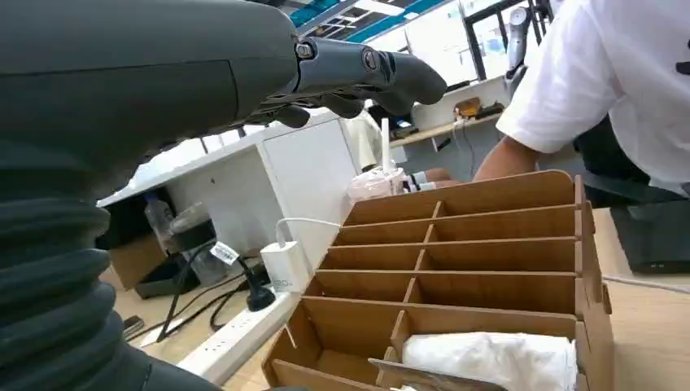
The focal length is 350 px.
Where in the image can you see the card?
(427, 378)

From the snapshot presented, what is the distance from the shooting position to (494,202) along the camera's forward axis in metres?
0.288

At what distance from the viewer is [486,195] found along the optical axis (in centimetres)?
28.9

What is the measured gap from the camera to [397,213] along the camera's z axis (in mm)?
342

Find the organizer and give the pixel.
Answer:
[488, 244]

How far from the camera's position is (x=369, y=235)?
33.2cm

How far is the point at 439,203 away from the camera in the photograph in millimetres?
306

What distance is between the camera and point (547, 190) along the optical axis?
26.3 centimetres

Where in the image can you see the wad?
(488, 359)
